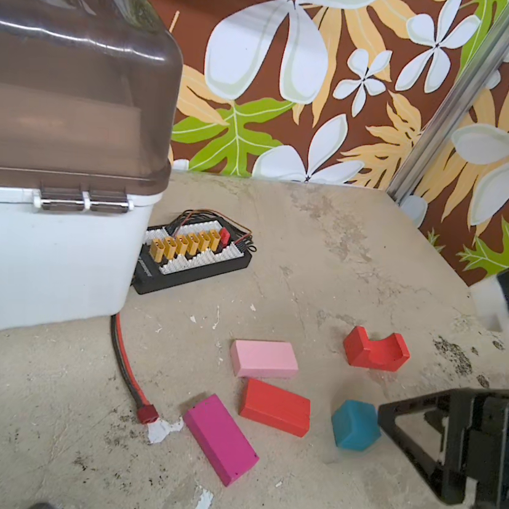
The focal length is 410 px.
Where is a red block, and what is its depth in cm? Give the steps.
Location: (278, 408)
Endpoints: (244, 396), (309, 419)
Apparent span = √((309 - 244)² + (419 - 396)²) = 69 px
Physical span ≈ 6.1 cm
Depth = focal length · physical span / apparent span = 410 · 6.1 / 69 = 36.2 cm
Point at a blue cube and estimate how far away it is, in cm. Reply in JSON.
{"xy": [356, 418], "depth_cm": 36.2}
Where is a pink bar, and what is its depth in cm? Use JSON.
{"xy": [221, 439], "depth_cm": 31.6}
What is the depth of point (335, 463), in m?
0.359
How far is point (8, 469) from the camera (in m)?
0.262
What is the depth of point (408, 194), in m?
0.832
